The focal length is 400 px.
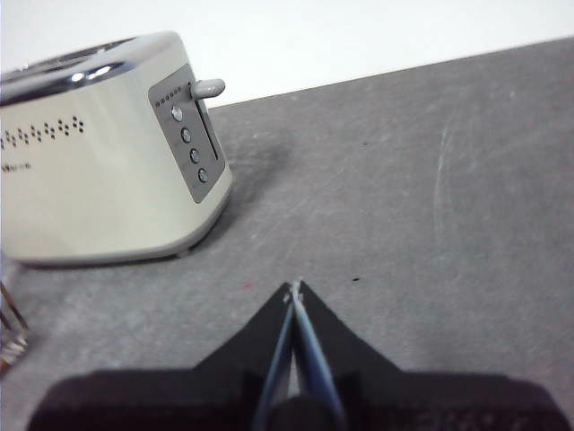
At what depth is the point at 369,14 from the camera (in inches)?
26.12

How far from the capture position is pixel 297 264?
1.120ft

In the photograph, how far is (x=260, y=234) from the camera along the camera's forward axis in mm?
393

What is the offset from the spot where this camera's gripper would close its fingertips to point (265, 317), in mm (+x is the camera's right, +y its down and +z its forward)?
(-8, -3, -21)

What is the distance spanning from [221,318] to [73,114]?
7.48 inches

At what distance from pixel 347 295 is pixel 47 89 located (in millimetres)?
269

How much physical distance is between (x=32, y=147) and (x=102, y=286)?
0.454 feet

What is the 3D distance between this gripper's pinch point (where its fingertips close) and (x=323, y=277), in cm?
19.8

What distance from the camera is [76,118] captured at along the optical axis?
307 mm

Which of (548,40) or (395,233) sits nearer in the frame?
(395,233)

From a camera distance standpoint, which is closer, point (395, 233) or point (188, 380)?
point (188, 380)

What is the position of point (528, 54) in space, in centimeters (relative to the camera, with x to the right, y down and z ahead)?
(35.6, -24.3, 61.7)

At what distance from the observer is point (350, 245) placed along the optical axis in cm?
34.4

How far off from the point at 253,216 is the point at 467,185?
0.21 metres

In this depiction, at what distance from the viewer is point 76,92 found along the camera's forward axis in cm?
29.6

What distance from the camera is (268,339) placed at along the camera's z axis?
0.298 feet

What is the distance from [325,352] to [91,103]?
0.29 m

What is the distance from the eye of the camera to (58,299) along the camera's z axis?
15.17 inches

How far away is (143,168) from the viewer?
33.5 cm

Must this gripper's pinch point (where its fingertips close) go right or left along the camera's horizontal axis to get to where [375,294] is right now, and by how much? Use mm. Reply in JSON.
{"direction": "right", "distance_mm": 57}

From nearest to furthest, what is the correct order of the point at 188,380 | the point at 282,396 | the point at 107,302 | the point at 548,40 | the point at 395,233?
the point at 188,380, the point at 282,396, the point at 395,233, the point at 107,302, the point at 548,40

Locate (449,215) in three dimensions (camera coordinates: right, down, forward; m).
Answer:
(0.132, 0.001, 0.344)

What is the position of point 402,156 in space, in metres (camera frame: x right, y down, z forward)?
(0.120, -0.064, 0.449)

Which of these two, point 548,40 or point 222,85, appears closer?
point 222,85

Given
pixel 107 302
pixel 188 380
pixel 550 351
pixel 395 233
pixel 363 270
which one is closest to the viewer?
pixel 188 380

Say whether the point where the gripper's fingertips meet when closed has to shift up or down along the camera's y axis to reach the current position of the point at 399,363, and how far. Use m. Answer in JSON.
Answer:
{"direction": "down", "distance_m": 0.059}

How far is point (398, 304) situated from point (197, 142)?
0.23 meters
